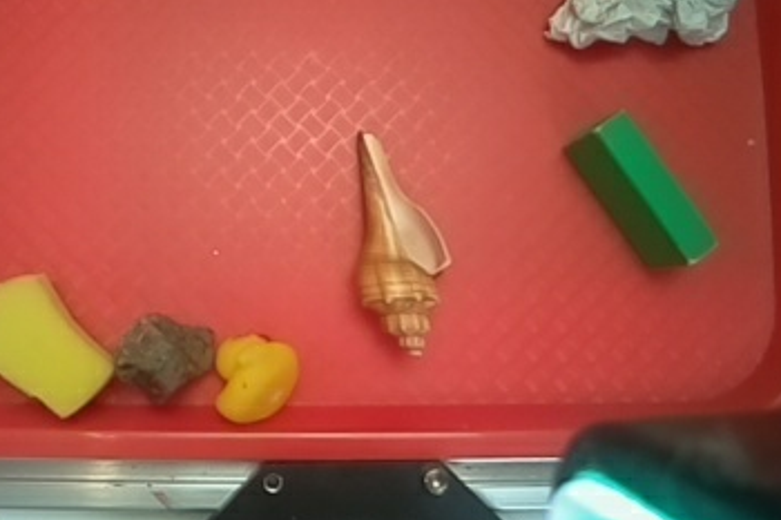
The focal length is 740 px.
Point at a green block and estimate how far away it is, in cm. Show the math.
Pixel: (639, 188)
Edge pixels: (593, 128), (691, 264)
Apparent size = √((691 - 593)² + (264 - 128)²) = 168 px
True size ≈ 5.9 cm
Depth = focal length × true size / apparent size = 740 × 5.9 / 168 = 26.0 cm
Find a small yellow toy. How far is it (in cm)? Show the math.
Pixel: (257, 378)
Edge pixels: (256, 424), (260, 337)
Apparent size = √((260 - 256)² + (424 - 337)²) = 87 px
True size ≈ 3.1 cm
Depth = focal length × true size / apparent size = 740 × 3.1 / 87 = 26.4 cm
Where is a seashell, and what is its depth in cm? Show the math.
Pixel: (398, 253)
Edge pixels: (362, 244), (442, 244)
Apparent size = 442 - 362 = 80 px
True size ≈ 3.0 cm
Depth = focal length × true size / apparent size = 740 × 3.0 / 80 = 27.8 cm
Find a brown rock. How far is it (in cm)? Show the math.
Pixel: (161, 355)
Edge pixels: (135, 324), (193, 383)
Apparent size = √((193 - 135)² + (383 - 324)²) = 83 px
True size ≈ 3.0 cm
Depth = focal length × true size / apparent size = 740 × 3.0 / 83 = 26.7 cm
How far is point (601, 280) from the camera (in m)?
0.283
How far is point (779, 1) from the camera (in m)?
0.281
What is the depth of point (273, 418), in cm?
27.2
